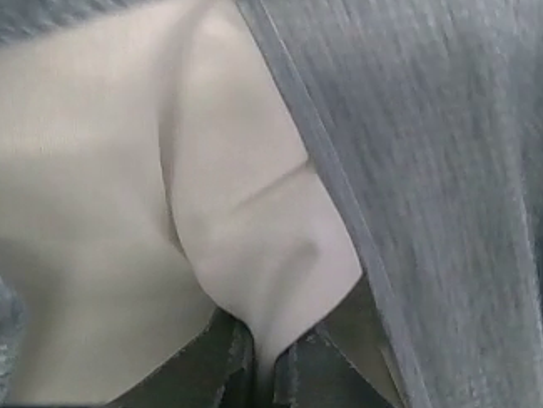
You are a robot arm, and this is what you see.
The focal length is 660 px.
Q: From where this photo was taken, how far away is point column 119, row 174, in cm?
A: 12.5 centimetres
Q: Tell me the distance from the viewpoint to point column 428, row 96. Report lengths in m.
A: 0.132 metres
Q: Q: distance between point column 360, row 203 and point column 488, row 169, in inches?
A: 1.2 inches
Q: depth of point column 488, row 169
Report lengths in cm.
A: 13.8 centimetres
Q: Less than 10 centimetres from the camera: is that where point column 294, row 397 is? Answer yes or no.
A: yes
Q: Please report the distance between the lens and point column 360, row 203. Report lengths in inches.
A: 5.2 inches
